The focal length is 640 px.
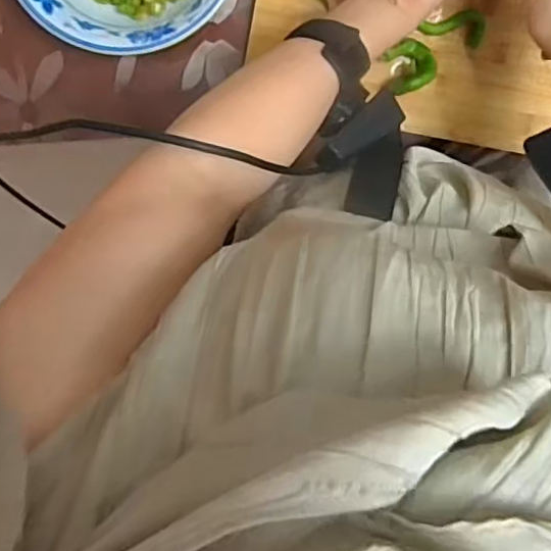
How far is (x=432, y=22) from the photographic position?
0.521m

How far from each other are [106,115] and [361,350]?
0.449 metres

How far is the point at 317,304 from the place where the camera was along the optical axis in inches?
8.94

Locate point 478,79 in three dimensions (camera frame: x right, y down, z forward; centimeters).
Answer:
(18.5, -17.9, 54.0)

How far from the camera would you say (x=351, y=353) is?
0.700 ft

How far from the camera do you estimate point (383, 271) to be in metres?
0.238

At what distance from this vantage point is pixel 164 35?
0.493 metres

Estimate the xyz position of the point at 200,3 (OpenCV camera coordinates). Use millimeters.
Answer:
(-60, -220, 491)

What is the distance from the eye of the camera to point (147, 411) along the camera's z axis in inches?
7.82

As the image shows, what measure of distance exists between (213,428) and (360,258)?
8.4 centimetres

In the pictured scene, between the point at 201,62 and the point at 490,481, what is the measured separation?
0.472 metres

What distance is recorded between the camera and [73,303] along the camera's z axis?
0.264 metres

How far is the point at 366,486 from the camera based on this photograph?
5.92 inches

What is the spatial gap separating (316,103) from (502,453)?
0.942 feet

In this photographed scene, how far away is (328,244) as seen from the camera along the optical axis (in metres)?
0.254

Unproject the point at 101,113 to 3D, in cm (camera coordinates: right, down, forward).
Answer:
(-15.5, -15.1, 58.6)
